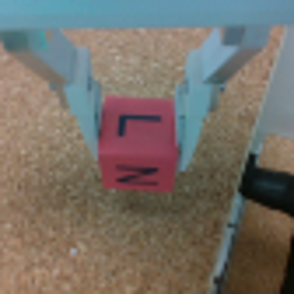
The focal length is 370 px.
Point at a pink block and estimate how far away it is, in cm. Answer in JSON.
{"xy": [138, 148], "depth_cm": 17.3}
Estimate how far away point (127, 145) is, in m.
0.17
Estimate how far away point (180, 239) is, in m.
0.21
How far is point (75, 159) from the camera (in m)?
0.25
